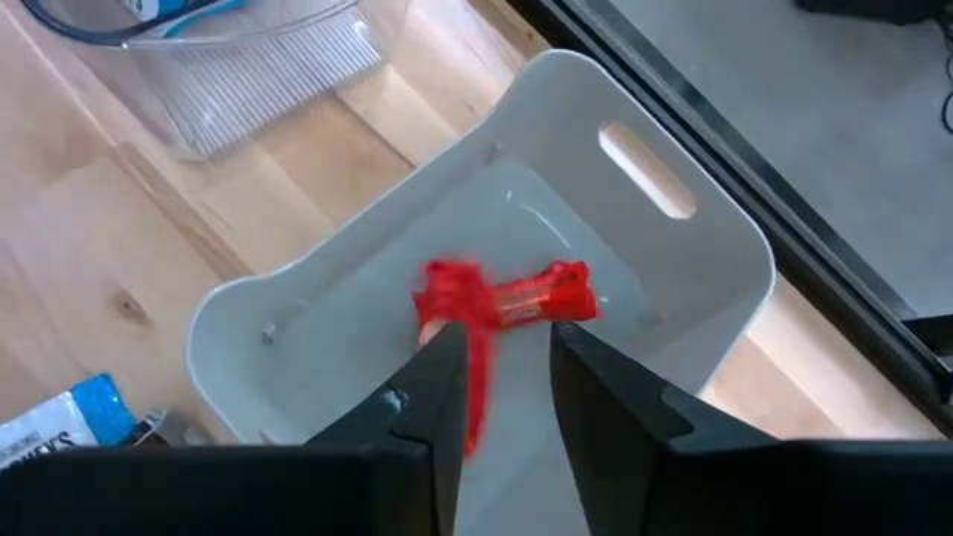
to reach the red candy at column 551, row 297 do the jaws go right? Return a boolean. true
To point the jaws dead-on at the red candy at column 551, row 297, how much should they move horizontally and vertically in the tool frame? right 0.026 m / down 0.039 m
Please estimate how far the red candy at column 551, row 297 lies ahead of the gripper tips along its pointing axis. approx. 0.114 m
